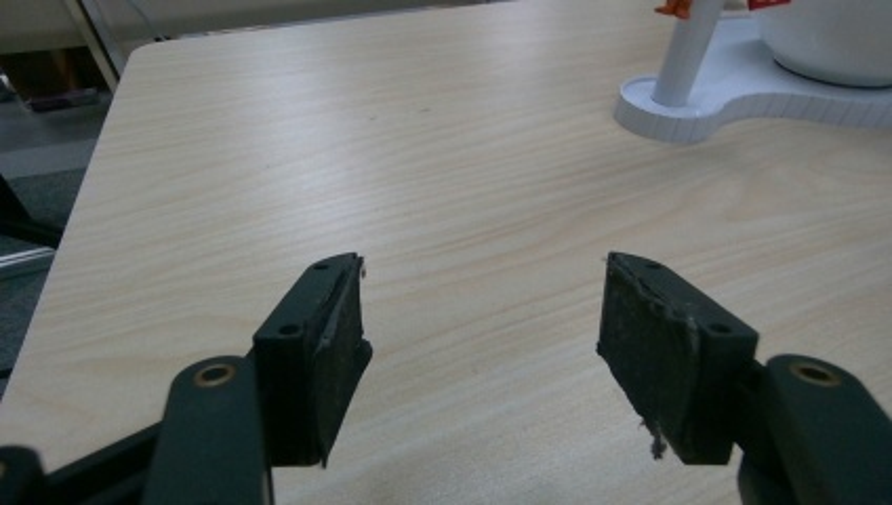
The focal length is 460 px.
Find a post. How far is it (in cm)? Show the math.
Position in the image: (686, 53)
Endpoints: (670, 43), (703, 56)
Size in pixels = sqrt((703 - 670)^2 + (56 - 43)^2) = 35 px
Real size ≈ 1.9 cm
Distance = focal length * real size / size in pixels = 460 * 1.9 / 35 = 25.0 cm
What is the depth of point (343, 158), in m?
0.241
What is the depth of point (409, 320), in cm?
16.3
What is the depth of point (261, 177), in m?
0.229
